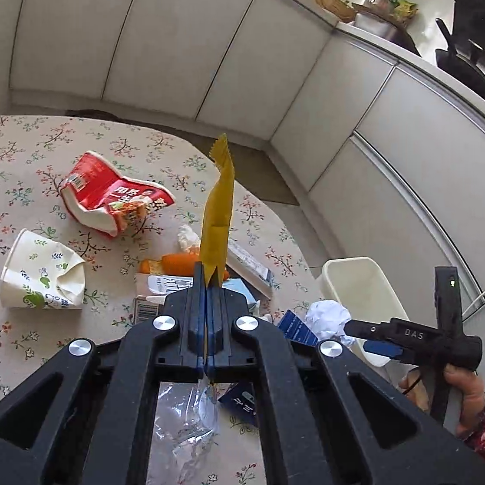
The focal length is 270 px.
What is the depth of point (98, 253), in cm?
28.8
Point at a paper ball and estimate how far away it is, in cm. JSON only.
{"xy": [327, 318], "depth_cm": 28.3}
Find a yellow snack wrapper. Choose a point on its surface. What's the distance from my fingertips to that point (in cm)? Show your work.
Where the fingertips would meet: at (207, 275), depth ≈ 13.1 cm
Yellow snack wrapper: at (218, 207), depth ≈ 11.5 cm
Ahead = object depth - fingertip depth = 11.5 - 13.1 = -1.6 cm
Right of the fingertips ≈ 0.4 cm
Down from the fingertips ≈ -3.4 cm
Distance = √(ahead² + right² + down²) = √((-1.6)² + 0.4² + (-3.4)²) = 3.8 cm
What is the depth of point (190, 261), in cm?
29.3
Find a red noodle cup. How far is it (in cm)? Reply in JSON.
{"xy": [112, 199], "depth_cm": 29.3}
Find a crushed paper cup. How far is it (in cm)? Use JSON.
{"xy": [42, 276], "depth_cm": 21.1}
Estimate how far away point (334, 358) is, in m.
0.06
